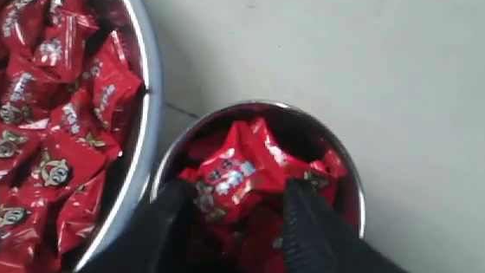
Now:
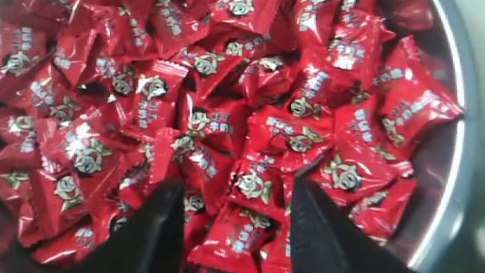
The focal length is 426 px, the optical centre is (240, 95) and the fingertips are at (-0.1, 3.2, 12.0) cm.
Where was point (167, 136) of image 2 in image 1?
out of view
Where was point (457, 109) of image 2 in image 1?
[138, 84]
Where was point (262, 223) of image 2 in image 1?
out of view
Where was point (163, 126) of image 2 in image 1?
out of view
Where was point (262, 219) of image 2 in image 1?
out of view
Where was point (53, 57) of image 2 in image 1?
out of view
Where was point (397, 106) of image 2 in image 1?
[99, 93]
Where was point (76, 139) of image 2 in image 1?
out of view
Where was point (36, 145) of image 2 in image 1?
out of view
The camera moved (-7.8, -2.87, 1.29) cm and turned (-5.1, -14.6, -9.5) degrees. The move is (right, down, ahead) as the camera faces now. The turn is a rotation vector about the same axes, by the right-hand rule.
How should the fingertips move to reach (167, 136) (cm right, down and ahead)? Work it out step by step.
Same point in image 1: out of view, so can't triangulate
Depth by eye ≈ 19.4 cm
Right of the camera = (x - centre x) * depth / focal length = (167 - 240) * 19.4 / 426 = -3.3 cm
Down from the camera = (y - centre y) * depth / focal length = (136 - 95) * 19.4 / 426 = 1.9 cm
Offset = (right, down, depth) - fingertips = (-3.3, 1.9, 19.4) - (-0.1, 3.2, 12.0) = (-3.2, -1.3, 7.4) cm
Between the fingers? no
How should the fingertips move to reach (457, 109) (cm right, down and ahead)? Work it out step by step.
Same point in image 1: (138, 84)
Lens distortion: small
Without the rotation = (138, 84) rotated by (5.1, 14.6, 9.5) degrees = (254, 39)
Parallax in x = 254 - 457 = -203 px
Pixels from centre = 254 - 240 = 14 px
Depth = (focal length * move right - pixels from centre * move ahead) / parallax = (426 * (-7.8) - 14 * 1.29) / (-203) = (-3322.8 - 18.06) / (-203) = -3340.86 / (-203) = 16.5 cm
Right of the camera = (x - centre x) * depth / focal length = (457 - 240) * 16.5 / 426 = 8.4 cm
Down from the camera = (y - centre y) * depth / focal length = (109 - 95) * 16.5 / 426 = 0.5 cm
Offset = (right, down, depth) - fingertips = (8.4, 0.5, 16.5) - (-0.1, 3.2, 12.0) = (8.5, -2.7, 4.5) cm
Between the fingers? no
